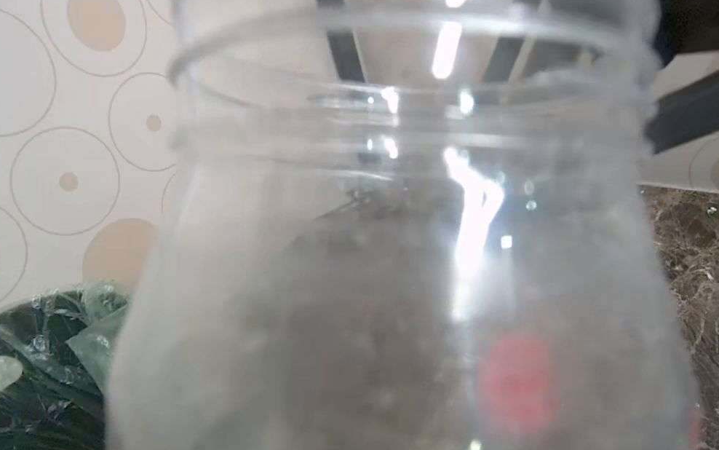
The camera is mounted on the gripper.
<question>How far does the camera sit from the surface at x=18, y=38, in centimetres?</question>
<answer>47</answer>
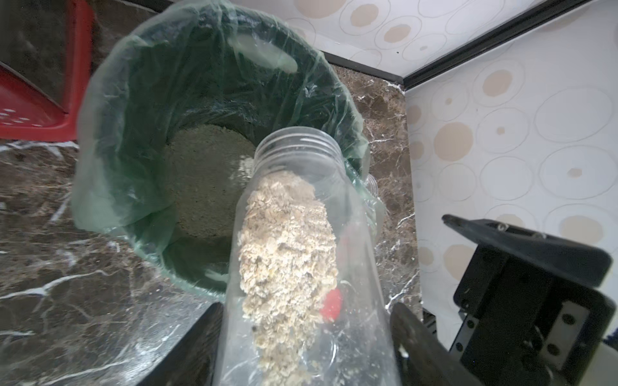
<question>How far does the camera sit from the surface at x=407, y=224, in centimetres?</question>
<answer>66</answer>
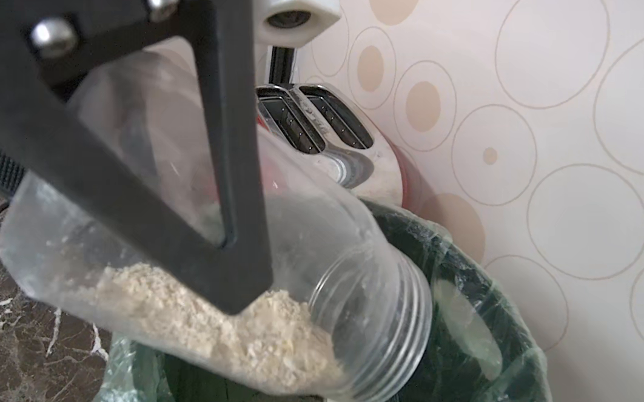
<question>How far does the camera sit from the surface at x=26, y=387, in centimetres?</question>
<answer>36</answer>
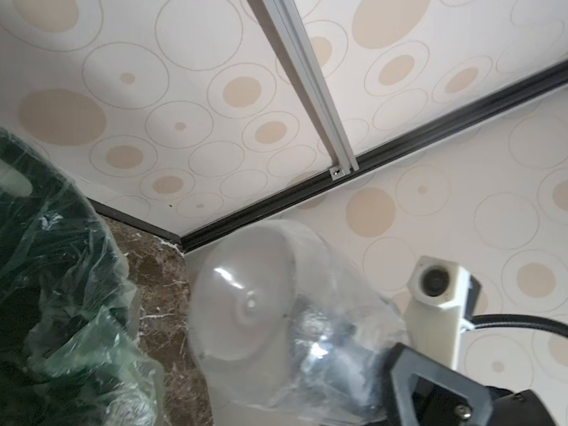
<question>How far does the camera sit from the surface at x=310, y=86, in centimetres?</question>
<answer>52</answer>
